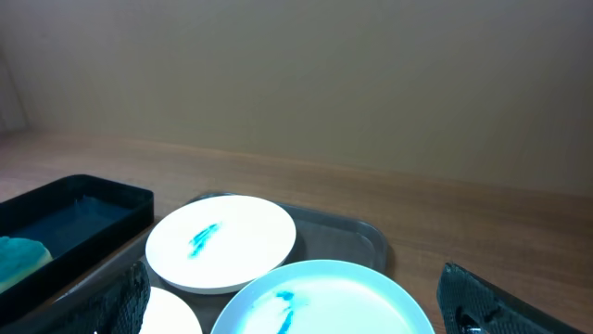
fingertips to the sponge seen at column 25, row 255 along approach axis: 0.183 meters
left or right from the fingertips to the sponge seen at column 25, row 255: left
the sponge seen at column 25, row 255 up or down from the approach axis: down
